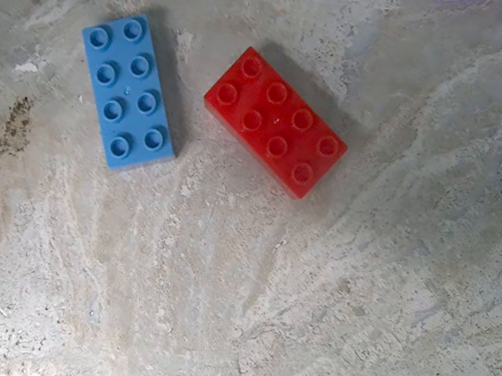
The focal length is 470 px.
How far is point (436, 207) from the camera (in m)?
0.228
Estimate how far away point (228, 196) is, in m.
0.233
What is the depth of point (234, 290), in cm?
23.3
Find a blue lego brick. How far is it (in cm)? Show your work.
Location: (119, 45)
Opposite edges: (114, 21), (142, 163)
Span in the image = √((142 − 114)² + (163 − 21)²) = 145 px
True span ≈ 6.4 cm
Distance = focal length × true span ÷ span in the image = 470 × 6.4 ÷ 145 = 20.7 cm
